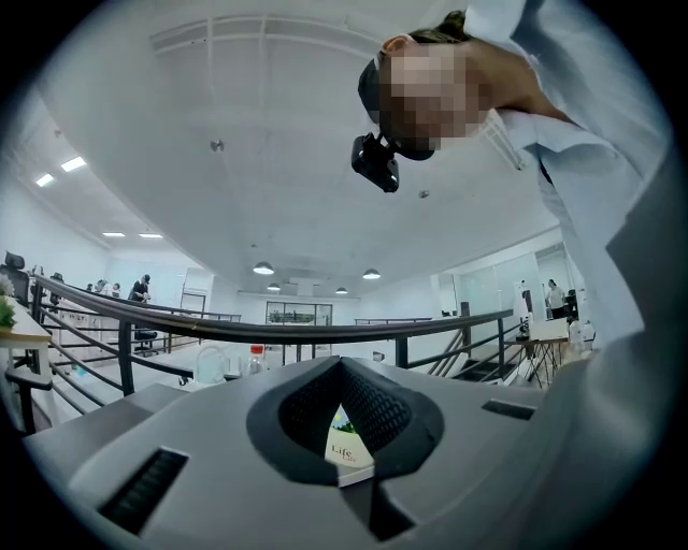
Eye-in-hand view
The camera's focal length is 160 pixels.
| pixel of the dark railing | (323,331) |
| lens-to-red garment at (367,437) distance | not in the image |
